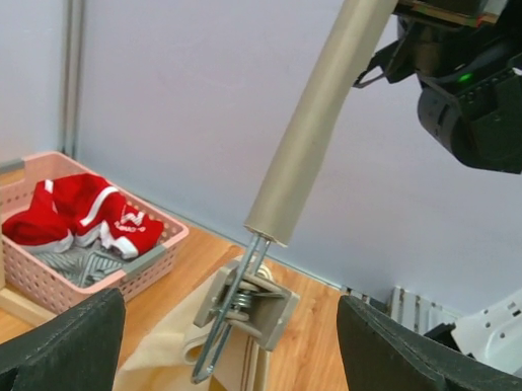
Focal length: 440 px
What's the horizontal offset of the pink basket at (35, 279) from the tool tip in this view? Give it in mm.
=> 239 mm to the left
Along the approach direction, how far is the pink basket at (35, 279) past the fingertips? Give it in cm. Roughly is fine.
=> Approximately 22 cm
